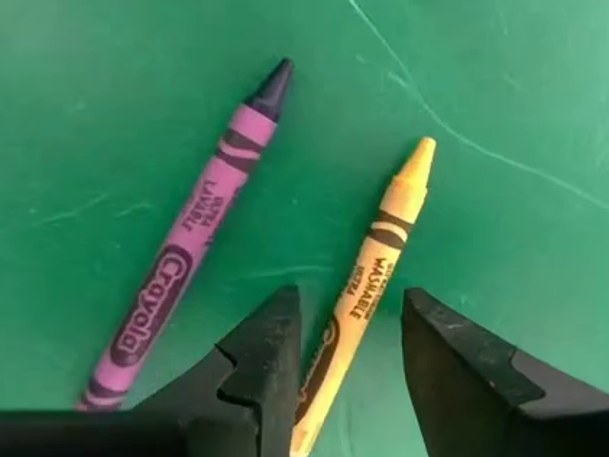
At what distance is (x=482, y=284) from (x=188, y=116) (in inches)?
3.13

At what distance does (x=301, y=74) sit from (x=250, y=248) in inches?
1.56

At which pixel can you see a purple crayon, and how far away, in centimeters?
(187, 259), 10.0 centimeters

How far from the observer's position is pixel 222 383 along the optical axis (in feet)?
0.21

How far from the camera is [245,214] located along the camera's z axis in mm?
106

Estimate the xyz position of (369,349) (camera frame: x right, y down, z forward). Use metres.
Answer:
(0.016, 0.030, 0.115)

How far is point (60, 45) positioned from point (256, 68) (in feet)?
0.13

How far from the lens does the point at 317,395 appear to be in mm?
108

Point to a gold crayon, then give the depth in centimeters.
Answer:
(360, 289), 10.6 centimeters

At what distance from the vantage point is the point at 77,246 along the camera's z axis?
104 mm

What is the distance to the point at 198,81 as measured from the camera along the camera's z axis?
0.327 ft

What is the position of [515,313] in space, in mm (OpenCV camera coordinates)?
(54, 21, 118)

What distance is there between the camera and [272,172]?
10.5 centimetres

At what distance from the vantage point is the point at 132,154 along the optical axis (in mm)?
101

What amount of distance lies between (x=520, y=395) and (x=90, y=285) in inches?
3.49

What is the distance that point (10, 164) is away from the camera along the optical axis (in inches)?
3.90
